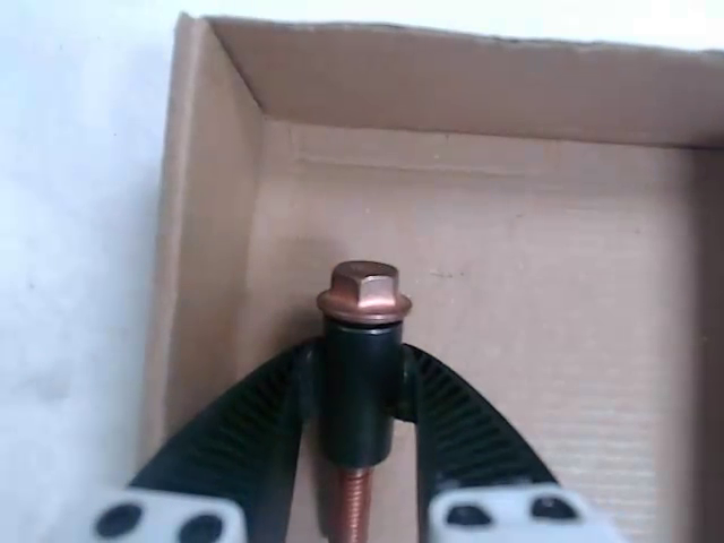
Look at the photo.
Depth check: which is nearer the camera, pixel (356, 300) or pixel (293, 291)?

Pixel (356, 300).

Tell me which of pixel (188, 26) and pixel (61, 387) is more distant from the lens.

Pixel (61, 387).

Give the depth of pixel (324, 134) relative to the camera. Measure in mm.

139 millimeters.

Relative to the camera, is pixel (15, 59) nearer than pixel (373, 324)? Answer yes or no.

No.

Next, the distance between pixel (293, 291) and pixel (188, 26). Measure in mm.

69 millimeters.

